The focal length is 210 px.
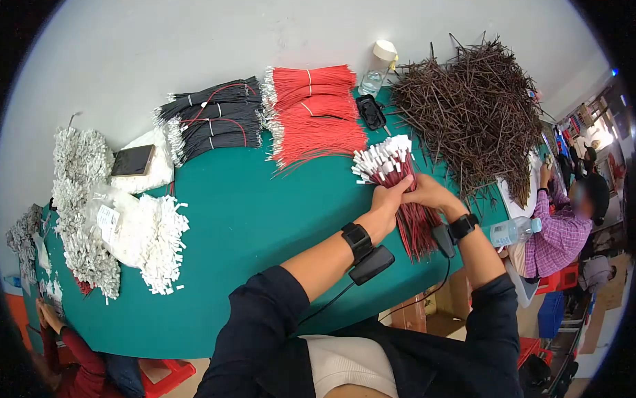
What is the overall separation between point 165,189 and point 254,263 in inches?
11.34

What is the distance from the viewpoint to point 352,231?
1.059 ft

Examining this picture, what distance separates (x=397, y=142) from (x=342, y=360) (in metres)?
0.391

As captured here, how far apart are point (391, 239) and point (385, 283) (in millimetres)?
106

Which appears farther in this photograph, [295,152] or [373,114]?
[373,114]

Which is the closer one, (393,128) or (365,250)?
(365,250)

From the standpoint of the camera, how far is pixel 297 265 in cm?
32.3

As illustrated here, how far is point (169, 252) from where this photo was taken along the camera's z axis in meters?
0.368

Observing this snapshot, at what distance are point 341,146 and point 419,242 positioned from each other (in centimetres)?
28.4

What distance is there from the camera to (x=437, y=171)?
0.523 m

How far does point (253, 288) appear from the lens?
0.867ft

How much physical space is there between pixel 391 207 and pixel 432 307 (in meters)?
1.229

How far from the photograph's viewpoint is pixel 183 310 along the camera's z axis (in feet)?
1.126

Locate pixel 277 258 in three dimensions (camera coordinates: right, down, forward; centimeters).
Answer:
(-8.3, 12.0, 41.4)

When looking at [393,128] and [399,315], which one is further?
[399,315]

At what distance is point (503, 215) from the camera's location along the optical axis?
51.8 centimetres

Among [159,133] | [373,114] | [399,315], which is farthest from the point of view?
[399,315]

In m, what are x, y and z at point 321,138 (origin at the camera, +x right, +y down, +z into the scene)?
(0.008, -0.141, 0.485)

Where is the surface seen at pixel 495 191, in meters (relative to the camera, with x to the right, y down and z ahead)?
(0.614, -0.031, 0.540)

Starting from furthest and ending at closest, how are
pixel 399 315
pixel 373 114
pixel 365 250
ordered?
pixel 399 315 → pixel 373 114 → pixel 365 250

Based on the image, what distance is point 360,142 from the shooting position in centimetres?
50.3

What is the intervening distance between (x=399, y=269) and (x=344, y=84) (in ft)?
1.542

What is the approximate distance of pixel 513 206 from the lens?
0.548 m
